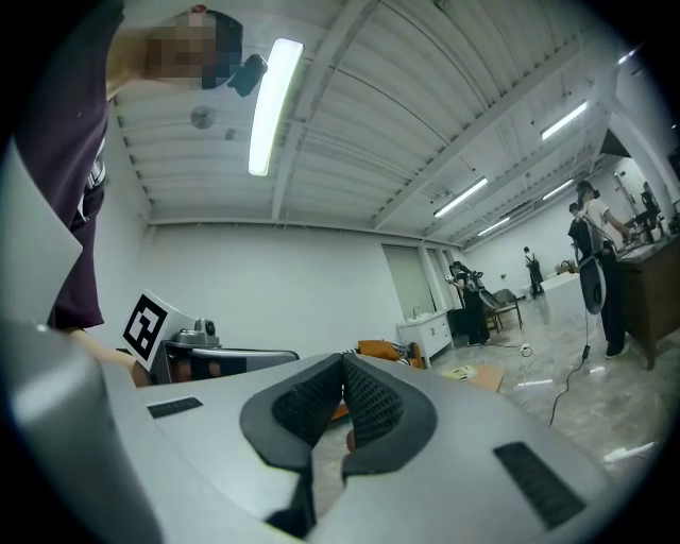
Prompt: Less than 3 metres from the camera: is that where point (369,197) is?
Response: Yep

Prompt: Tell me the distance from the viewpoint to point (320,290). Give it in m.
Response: 2.47 metres

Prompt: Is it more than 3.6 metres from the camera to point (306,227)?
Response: Nope

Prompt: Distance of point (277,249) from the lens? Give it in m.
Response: 2.40 metres

